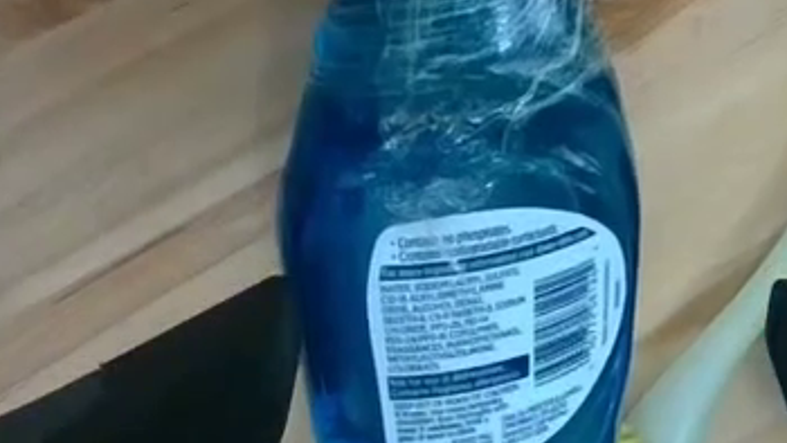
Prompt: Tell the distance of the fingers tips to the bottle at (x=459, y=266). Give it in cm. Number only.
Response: 2.3

